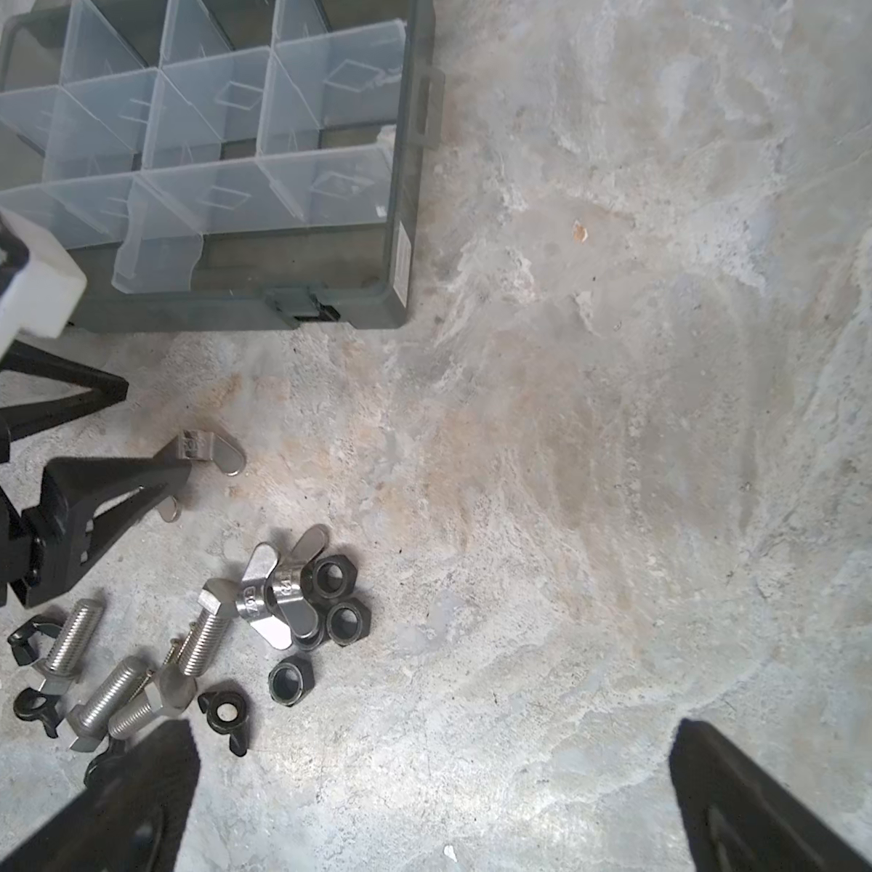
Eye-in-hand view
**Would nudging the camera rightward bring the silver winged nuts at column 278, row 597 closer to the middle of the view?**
no

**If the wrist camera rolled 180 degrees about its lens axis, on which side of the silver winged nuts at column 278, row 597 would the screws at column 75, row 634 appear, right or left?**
right

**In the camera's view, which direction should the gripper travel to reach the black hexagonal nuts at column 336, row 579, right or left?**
left

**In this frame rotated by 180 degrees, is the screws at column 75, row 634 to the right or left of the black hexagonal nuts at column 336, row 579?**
right

